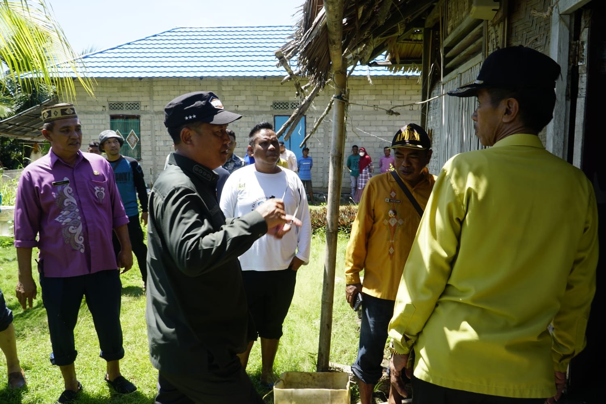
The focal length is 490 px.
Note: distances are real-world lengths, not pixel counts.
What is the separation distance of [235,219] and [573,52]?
2.25 meters

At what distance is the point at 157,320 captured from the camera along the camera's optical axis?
2275 mm

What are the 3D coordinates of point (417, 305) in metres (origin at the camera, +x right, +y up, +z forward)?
(0.44, -0.39, 1.88)

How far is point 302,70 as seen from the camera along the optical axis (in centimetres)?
370

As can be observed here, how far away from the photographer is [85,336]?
505cm

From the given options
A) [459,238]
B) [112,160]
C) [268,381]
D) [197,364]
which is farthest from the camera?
[112,160]

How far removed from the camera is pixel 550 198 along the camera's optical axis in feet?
5.88

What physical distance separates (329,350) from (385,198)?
1.48m

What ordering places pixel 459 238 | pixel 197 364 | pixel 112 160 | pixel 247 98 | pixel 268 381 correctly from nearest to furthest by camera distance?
pixel 459 238 < pixel 197 364 < pixel 268 381 < pixel 112 160 < pixel 247 98

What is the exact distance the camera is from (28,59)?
3820 mm

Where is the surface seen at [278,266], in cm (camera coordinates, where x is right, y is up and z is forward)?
(-19, -49, 378)

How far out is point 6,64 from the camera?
13.2 ft

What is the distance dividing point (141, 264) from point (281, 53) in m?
3.79

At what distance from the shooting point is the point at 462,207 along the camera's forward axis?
182 cm

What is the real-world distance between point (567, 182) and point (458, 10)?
3.51 metres

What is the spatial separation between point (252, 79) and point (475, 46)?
476 inches

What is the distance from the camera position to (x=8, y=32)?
139 inches

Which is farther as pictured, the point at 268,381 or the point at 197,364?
the point at 268,381

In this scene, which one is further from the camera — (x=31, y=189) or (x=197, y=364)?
(x=31, y=189)

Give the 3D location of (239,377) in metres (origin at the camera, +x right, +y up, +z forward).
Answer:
(-0.30, -0.84, 2.35)

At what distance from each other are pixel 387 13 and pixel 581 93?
60.0 inches

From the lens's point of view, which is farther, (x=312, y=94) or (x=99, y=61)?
(x=99, y=61)

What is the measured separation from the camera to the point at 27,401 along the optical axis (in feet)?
12.5
